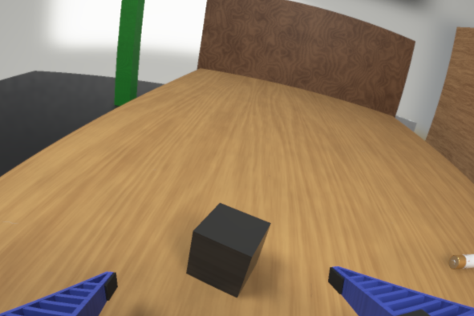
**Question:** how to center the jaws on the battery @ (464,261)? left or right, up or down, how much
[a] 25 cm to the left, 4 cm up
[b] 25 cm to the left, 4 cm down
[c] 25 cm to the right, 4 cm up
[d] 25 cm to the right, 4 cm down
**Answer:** [d] 25 cm to the right, 4 cm down

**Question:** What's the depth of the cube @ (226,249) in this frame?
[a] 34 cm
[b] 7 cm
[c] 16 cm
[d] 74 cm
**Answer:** [c] 16 cm

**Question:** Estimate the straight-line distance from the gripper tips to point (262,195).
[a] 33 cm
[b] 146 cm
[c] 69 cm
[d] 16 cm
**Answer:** [d] 16 cm

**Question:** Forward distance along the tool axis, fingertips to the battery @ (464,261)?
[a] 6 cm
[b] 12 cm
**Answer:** [a] 6 cm

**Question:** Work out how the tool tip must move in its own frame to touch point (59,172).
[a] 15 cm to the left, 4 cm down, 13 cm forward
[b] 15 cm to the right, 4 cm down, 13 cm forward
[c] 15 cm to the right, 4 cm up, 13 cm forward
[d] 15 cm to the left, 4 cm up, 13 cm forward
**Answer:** [d] 15 cm to the left, 4 cm up, 13 cm forward

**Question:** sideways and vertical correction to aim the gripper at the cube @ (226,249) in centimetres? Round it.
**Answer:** 0 cm to the right, 1 cm up.

